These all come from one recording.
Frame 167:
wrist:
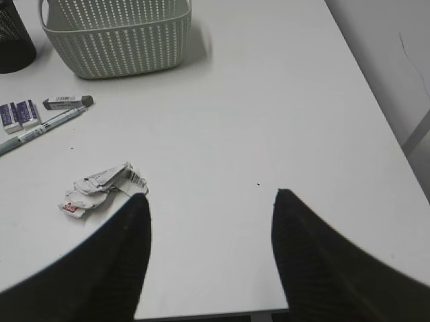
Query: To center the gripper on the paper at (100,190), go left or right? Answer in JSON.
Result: {"value": "left"}
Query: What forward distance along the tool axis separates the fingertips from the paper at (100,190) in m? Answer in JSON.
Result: {"value_m": 0.211}
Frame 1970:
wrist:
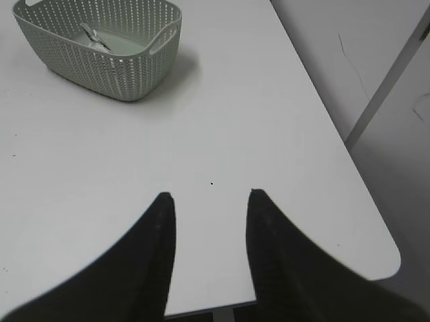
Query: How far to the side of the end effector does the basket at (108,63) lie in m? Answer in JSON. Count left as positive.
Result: {"left_m": 0.121}
